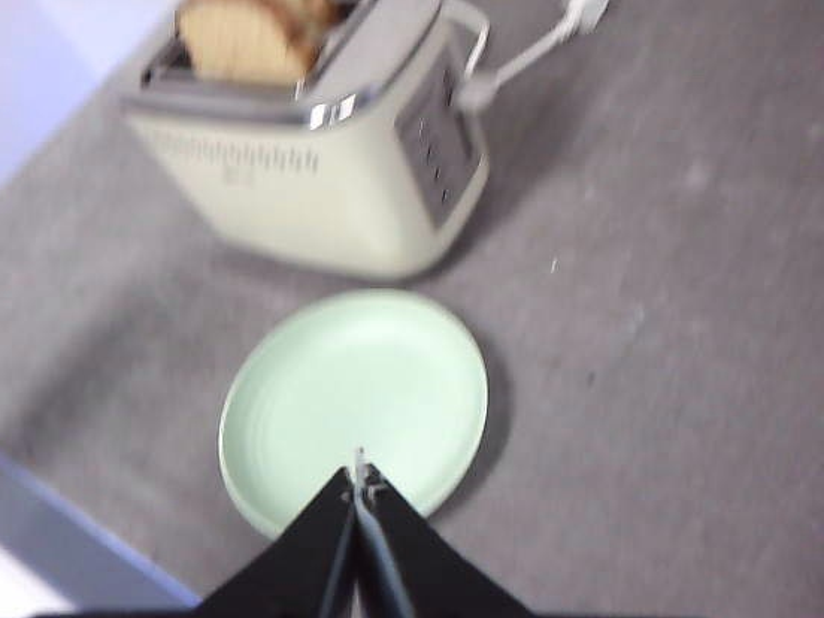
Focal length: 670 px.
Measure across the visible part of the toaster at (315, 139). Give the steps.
Real span: about 25.9 cm
Opposite edges: (144, 142), (483, 138)
Span in the image = sqrt((483 - 144)^2 + (142 - 138)^2) = 339 px
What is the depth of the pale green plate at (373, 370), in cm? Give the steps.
Real span: about 19.6 cm
Opposite edges: (219, 427), (485, 389)
Span in the image = sqrt((485 - 219)^2 + (427 - 389)^2) = 269 px
Distance from the camera = focal length * real span / span in the image = 670 * 19.6 / 269 = 48.8 cm
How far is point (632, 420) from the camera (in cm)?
41.9
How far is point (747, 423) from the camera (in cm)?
39.5
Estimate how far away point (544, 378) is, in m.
0.454
